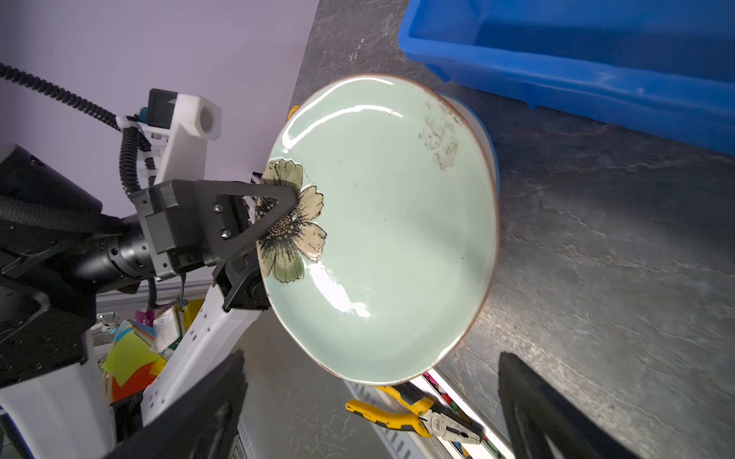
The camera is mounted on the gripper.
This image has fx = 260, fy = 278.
With respect to the blue plastic bin near (x=595, y=72), the pale green flower plate near (x=379, y=257) is positioned to the left in the frame.
Gripper direction (vertical, image) to get closer to the blue plastic bin near (x=595, y=72): up.
The pale green flower plate near (x=379, y=257) is the target; the vertical direction the blue plastic bin near (x=595, y=72) needs to travel in the image is down.
